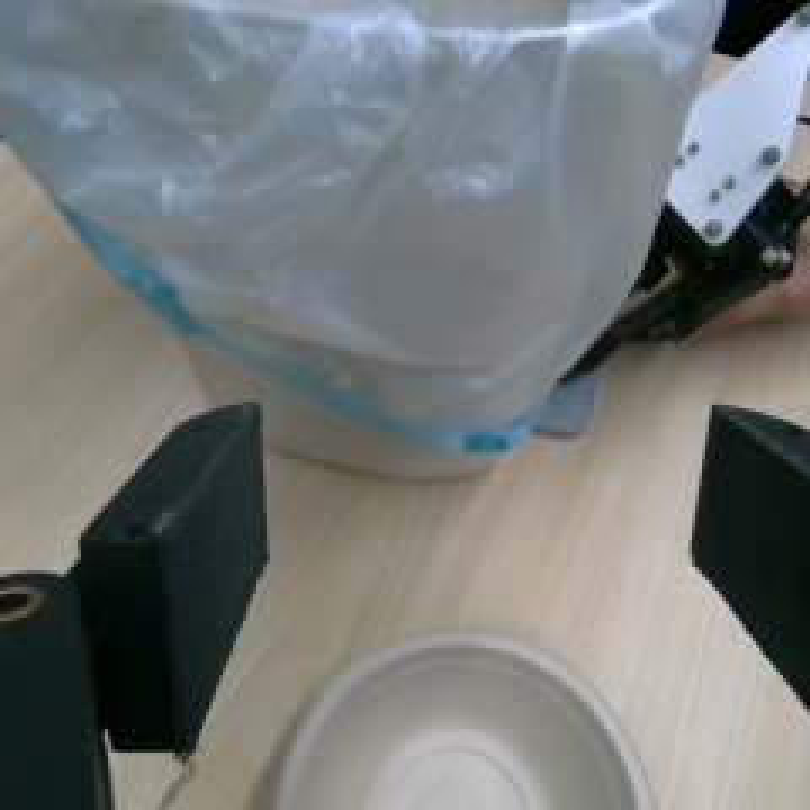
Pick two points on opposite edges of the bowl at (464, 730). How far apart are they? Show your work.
Actual size ~ 11.6 cm
Edge pixels: (302, 720), (615, 720)
Size in pixels = 615 - 302 = 313 px
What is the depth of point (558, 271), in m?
0.22
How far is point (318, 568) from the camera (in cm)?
34.6
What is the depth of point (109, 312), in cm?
42.4
